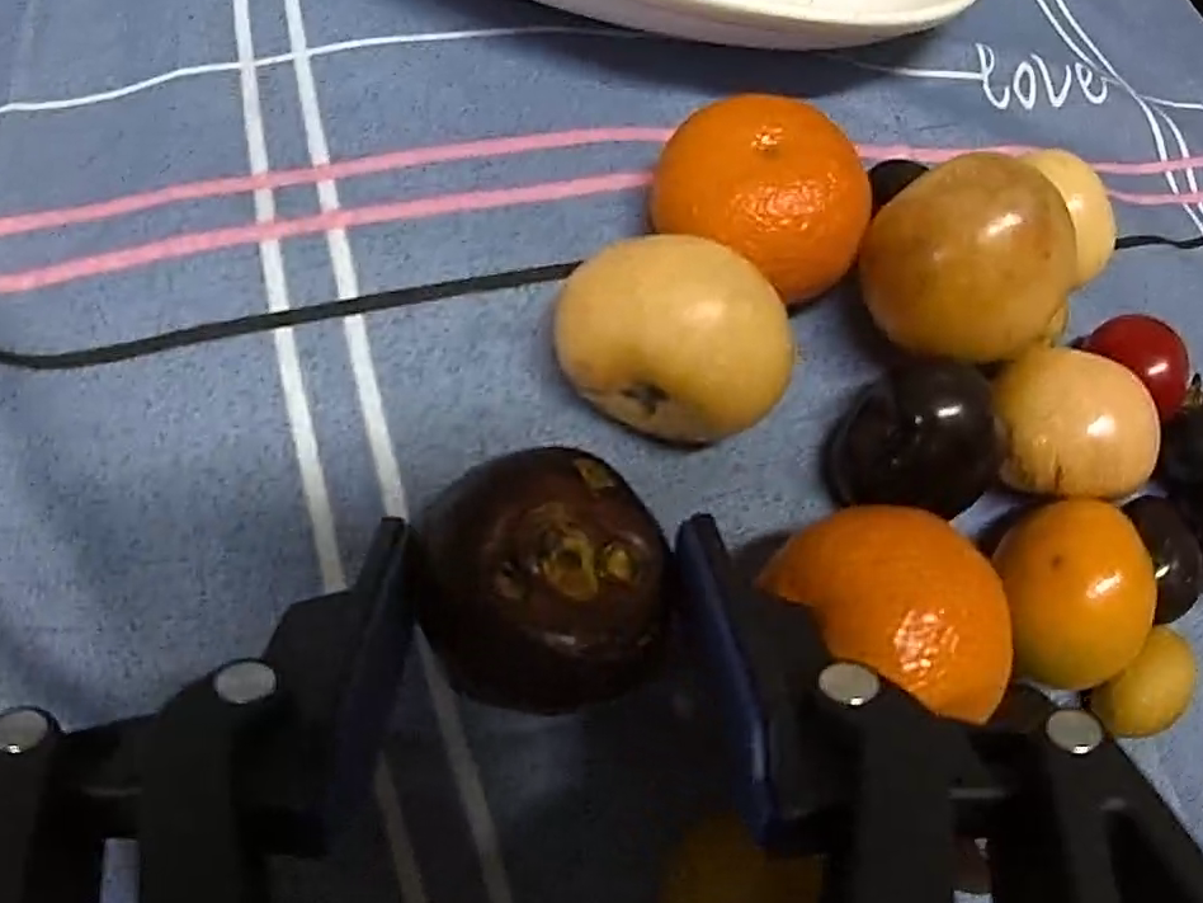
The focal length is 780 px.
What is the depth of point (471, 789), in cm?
11.0
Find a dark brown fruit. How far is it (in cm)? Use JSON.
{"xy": [543, 578], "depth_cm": 10.5}
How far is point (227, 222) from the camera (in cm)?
14.8
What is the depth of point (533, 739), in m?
0.12
